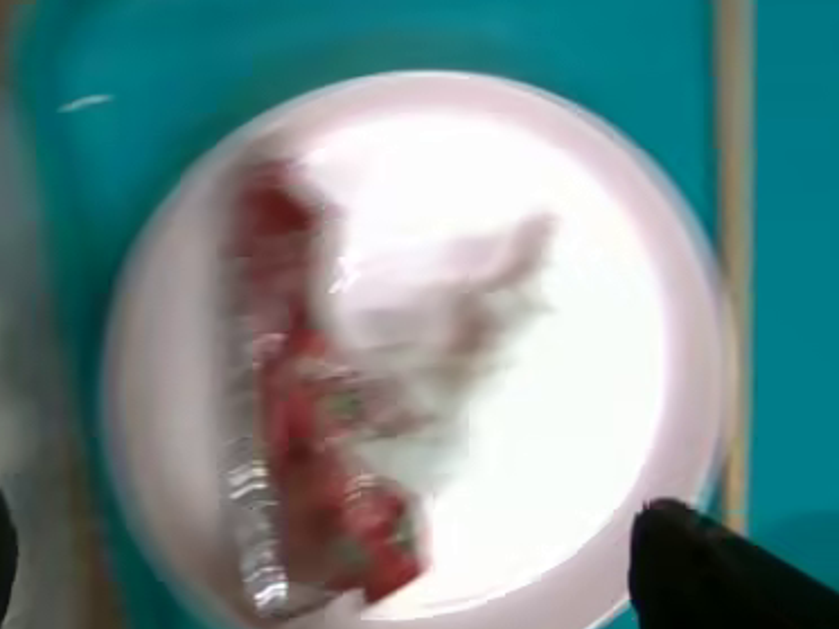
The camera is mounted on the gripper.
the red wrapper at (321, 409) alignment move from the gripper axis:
Left 0.001 meters / down 0.062 meters.
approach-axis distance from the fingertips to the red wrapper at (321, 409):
0.108 meters.
